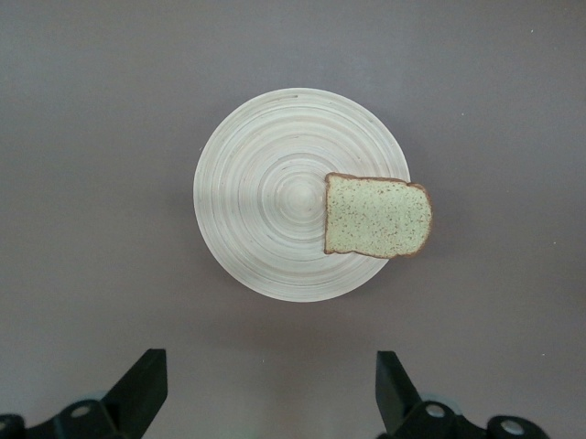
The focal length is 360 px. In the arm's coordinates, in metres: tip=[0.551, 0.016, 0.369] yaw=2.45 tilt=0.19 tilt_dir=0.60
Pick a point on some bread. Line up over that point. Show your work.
Bread: at (377, 217)
Where the gripper would land: (301, 197)
Offset right in the image ≈ 0.104 m
Offset up in the image ≈ -0.020 m
Image right, in the arm's axes = (cos(yaw), sin(yaw)) = (cos(2.45), sin(2.45)) = (-0.770, 0.638)
Image up, in the arm's axes = (-sin(yaw), cos(yaw)) = (-0.638, -0.770)
Move = offset right * image right + offset up * image up = 0.104 * (-0.770, 0.638) + (-0.020) * (-0.638, -0.770) = (-0.067, 0.082) m
New position = tip + move = (0.551, 0.016) + (-0.067, 0.082) = (0.484, 0.098) m
Length of the move = sqrt((-0.067)^2 + 0.082^2) = 0.106 m
Lined up already (within 0.02 m)? 0.106 >= 0.02, so no
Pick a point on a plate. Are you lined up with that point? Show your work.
Plate: at (267, 159)
Where the gripper would land: (301, 197)
Offset right in the image ≈ -0.046 m
Offset up in the image ≈ 0.055 m
Image right, in the arm's axes = (cos(yaw), sin(yaw)) = (cos(2.45), sin(2.45)) = (-0.770, 0.638)
Image up, in the arm's axes = (-sin(yaw), cos(yaw)) = (-0.638, -0.770)
Move = offset right * image right + offset up * image up = -0.046 * (-0.770, 0.638) + 0.055 * (-0.638, -0.770) = (0.000, -0.072) m
New position = tip + move = (0.551, 0.016) + (0.000, -0.072) = (0.551, -0.056) m
Length of the move = sqrt(0.000^2 + (-0.072)^2) = 0.072 m
Lined up (within 0.02 m)? 0.072 >= 0.02, so no
